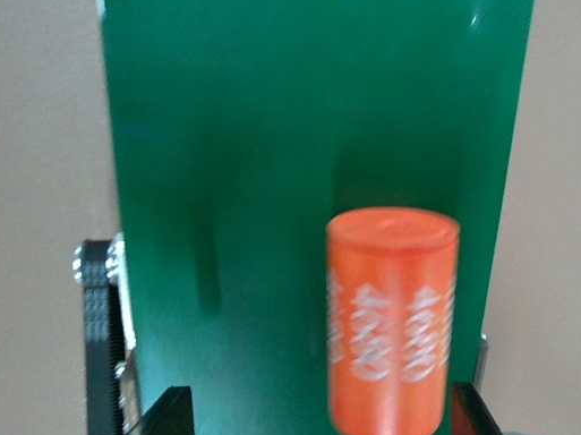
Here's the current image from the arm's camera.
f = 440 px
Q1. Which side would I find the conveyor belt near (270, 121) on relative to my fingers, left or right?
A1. left

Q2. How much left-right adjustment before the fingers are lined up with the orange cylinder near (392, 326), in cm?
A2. right 2.4 centimetres

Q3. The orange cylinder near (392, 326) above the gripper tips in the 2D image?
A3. yes

